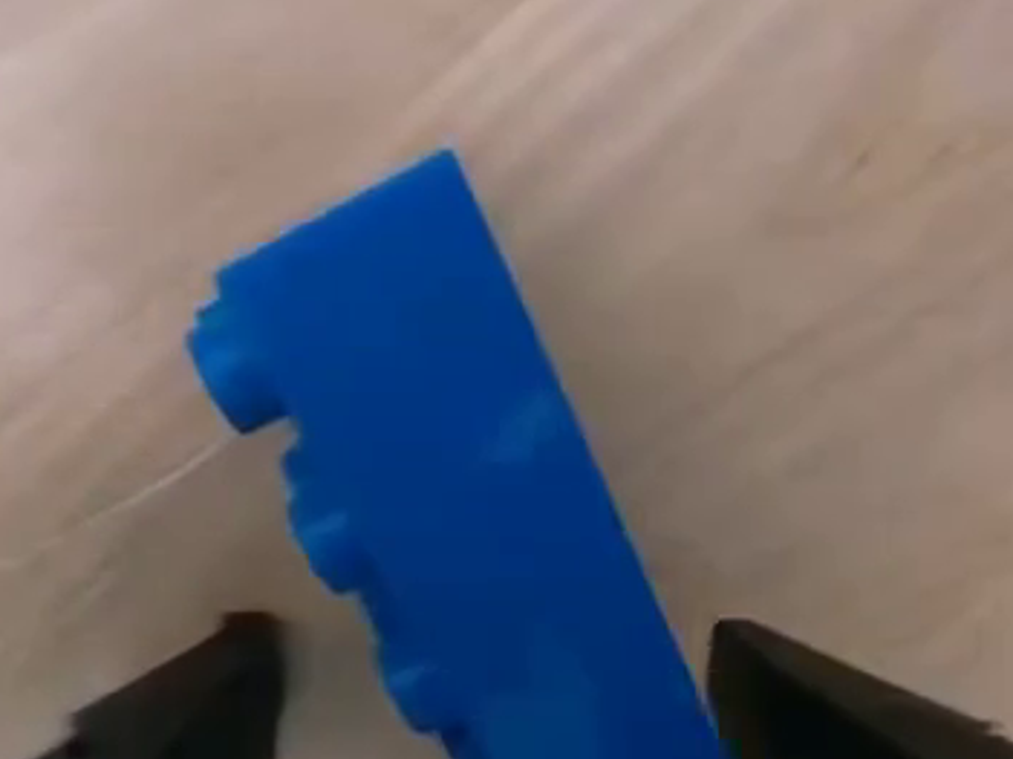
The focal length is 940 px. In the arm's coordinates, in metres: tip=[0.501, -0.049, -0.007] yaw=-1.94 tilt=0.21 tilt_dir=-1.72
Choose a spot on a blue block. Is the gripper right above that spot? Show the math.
Blue block: pixel (440, 468)
Where the gripper would land: (489, 667)
Offset right in the picture ≈ -0.012 m
Offset up in the picture ≈ 0.032 m
Picture right, in the arm's axes = (cos(yaw), sin(yaw)) = (cos(-1.94), sin(-1.94)) = (-0.361, -0.933)
Picture up, in the arm's axes = (-sin(yaw), cos(yaw)) = (0.933, -0.361)
Move = offset right × picture right + offset up × picture up = -0.012 × (-0.361, -0.933) + 0.032 × (0.933, -0.361) = (0.034, 0.000) m
New position = tip + move = (0.501, -0.049) + (0.034, 0.000) = (0.535, -0.049) m
Length of the move = √(0.034² + 0.000²) = 0.034 m
Lined up (within 0.02 m)? 0.034 ≥ 0.02, so no
